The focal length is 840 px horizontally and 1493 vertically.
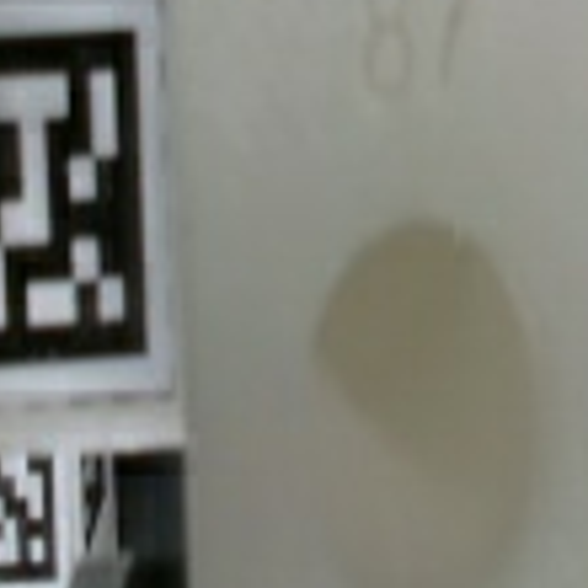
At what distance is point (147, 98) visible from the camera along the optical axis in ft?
0.29

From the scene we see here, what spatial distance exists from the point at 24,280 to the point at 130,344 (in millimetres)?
12

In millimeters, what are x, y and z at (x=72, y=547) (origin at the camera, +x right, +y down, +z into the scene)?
(-43, 27, 169)

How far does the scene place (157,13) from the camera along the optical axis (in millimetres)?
88

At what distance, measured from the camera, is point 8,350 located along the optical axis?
9.3 centimetres

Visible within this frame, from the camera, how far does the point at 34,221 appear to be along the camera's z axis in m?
0.09

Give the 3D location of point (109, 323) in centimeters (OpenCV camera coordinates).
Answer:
(-2.0, 0.2, 9.2)

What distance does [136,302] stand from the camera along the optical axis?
9.2 cm

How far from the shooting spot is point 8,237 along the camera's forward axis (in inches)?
3.58

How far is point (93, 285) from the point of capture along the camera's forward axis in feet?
0.30

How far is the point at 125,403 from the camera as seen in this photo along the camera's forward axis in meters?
0.09

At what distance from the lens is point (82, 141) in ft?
0.29

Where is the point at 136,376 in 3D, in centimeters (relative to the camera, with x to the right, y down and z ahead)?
(-1.7, 0.5, 9.3)
